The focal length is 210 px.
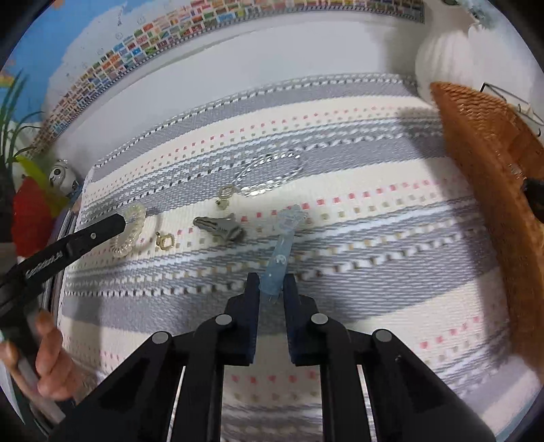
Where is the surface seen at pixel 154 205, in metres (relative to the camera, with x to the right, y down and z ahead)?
(-0.134, -0.023, 0.212)

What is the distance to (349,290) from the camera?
127mm

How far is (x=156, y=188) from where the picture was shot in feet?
0.74

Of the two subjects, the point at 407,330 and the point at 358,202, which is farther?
the point at 358,202

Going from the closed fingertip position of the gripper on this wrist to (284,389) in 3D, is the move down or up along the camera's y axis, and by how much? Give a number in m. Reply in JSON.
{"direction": "down", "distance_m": 0.068}

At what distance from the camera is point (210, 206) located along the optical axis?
0.621ft

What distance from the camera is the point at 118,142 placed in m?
0.29

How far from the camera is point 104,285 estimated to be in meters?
0.18

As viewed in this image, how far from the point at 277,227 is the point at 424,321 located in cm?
13.0

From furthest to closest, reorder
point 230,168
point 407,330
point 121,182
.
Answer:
point 121,182 → point 230,168 → point 407,330

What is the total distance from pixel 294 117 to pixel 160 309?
0.24 m

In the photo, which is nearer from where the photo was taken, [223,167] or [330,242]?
[330,242]

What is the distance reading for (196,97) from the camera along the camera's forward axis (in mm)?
263

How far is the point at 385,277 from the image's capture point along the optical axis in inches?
4.88

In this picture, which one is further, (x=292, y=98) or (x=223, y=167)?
(x=292, y=98)

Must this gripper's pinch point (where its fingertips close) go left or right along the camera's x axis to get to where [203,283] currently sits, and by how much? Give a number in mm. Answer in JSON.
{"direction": "left", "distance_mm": 54}

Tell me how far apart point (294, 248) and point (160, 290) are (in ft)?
0.39

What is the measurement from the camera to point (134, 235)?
0.15 meters

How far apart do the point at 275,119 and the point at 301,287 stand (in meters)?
0.19

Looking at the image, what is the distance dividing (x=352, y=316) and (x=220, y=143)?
8.71 inches

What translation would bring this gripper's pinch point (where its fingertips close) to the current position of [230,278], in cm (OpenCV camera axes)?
(-3.2, 0.2, 2.1)

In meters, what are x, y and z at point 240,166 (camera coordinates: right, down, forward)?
(-0.031, -0.061, 0.205)

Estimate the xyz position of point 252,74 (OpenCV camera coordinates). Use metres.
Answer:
(-0.027, -0.221, 0.244)

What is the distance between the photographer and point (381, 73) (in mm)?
231

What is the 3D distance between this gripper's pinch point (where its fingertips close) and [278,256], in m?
0.02

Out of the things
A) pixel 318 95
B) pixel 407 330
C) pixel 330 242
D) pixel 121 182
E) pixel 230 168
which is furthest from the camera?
pixel 121 182

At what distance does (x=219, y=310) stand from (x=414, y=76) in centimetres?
43.2
